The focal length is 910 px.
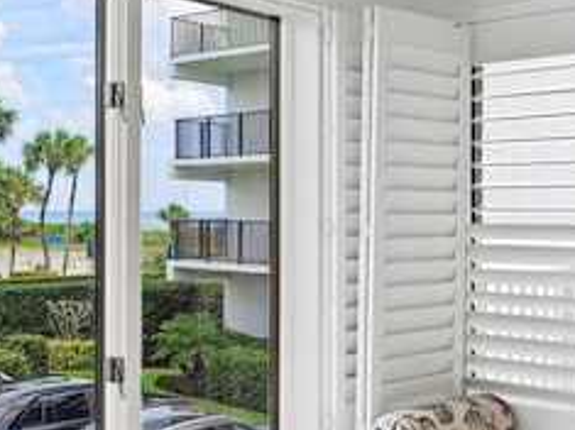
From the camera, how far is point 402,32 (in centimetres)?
297

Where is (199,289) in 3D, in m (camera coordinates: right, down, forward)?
(-0.26, 0.22, 2.74)

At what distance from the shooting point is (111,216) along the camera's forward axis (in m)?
2.44

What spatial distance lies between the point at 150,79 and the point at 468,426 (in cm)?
149

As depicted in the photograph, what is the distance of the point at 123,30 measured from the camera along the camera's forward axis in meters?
2.42

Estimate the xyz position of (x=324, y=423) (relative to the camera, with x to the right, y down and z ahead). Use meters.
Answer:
(0.12, 0.68, 2.98)

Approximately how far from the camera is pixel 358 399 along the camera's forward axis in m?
2.94

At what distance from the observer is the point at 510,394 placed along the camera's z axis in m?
3.15

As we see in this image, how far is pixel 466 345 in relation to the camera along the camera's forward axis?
127 inches

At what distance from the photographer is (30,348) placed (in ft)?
7.51

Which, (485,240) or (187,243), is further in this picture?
(485,240)

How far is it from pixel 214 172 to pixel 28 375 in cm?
84

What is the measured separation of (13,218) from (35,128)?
232 mm

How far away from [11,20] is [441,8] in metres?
1.67

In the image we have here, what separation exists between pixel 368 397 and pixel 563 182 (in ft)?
3.15

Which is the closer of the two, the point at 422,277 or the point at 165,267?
the point at 165,267

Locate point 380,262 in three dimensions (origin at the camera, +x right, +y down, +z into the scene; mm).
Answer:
(300, 152, 2934)

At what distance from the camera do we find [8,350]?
2.24 m

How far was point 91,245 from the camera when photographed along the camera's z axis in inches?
95.4

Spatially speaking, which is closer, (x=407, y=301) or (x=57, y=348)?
(x=57, y=348)

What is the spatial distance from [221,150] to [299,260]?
0.47 meters
